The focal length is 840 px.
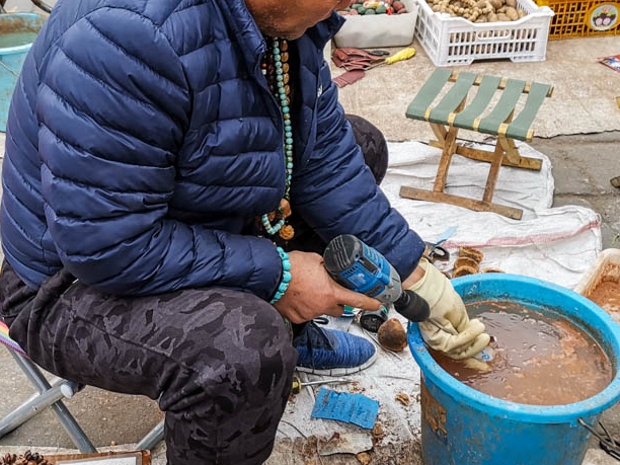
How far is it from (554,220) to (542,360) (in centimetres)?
148

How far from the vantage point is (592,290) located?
10.9ft

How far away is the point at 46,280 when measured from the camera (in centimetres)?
215

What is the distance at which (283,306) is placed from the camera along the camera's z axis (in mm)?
2233

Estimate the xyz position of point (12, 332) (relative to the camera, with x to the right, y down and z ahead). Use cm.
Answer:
(-79, 27, 221)

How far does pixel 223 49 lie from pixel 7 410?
1655mm

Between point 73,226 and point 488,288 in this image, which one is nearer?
point 73,226

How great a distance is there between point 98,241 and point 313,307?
2.02 ft

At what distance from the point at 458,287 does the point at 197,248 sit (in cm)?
92

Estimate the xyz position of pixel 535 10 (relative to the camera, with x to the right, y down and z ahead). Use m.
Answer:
(1.34, -1.33, 5.06)

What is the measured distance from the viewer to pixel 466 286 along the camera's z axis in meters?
2.58

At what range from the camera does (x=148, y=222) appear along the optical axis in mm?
1904

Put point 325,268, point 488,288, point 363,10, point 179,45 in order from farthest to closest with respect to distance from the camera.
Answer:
point 363,10
point 488,288
point 325,268
point 179,45

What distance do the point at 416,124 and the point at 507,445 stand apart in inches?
104

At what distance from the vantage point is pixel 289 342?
201 cm

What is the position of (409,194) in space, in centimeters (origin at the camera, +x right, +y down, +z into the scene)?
(47, -18, 398)

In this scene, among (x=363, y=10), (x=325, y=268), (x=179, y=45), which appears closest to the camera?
(x=179, y=45)

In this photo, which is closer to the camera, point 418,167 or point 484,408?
point 484,408

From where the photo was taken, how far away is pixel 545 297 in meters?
2.59

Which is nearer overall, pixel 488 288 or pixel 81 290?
pixel 81 290

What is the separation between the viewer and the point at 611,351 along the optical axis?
7.93ft

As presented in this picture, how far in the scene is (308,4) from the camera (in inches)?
74.7

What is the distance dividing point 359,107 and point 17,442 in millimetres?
2758
